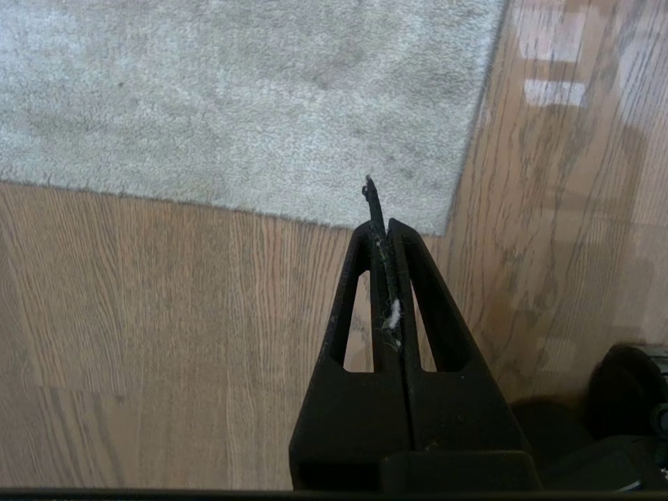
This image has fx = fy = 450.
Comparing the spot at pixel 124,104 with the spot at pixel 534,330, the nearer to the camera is the spot at pixel 124,104.
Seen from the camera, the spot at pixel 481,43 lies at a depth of 0.397 meters.
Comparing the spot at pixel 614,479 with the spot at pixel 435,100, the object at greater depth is the spot at pixel 435,100.
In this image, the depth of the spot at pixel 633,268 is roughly 0.487 meters.
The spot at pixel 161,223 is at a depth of 0.497 meters.
